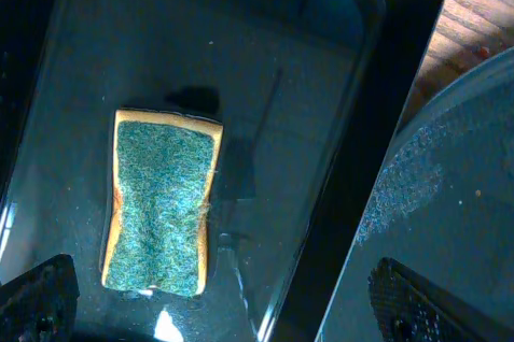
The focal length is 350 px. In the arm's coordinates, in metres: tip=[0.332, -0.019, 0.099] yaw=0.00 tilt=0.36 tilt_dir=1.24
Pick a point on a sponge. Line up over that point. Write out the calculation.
Sponge: at (163, 200)
Where the gripper would land: (203, 200)
Error right in the image ≈ -0.020 m
Error up in the image ≈ 0.001 m
Image right, in the arm's axes = (cos(yaw), sin(yaw)) = (cos(0.00), sin(0.00)) = (1.000, 0.000)
Image up, in the arm's axes = (-sin(yaw), cos(yaw)) = (0.000, 1.000)
Move = error right × image right + error up × image up = -0.020 × (1.000, 0.000) + 0.001 × (0.000, 1.000) = (-0.020, 0.001) m
New position = tip + move = (0.332, -0.019) + (-0.020, 0.001) = (0.312, -0.018) m
Distance to move = √((-0.020)² + 0.001²) = 0.02002 m
Lined up already (within 0.02 m)? 0.02002 ≥ 0.02, so no
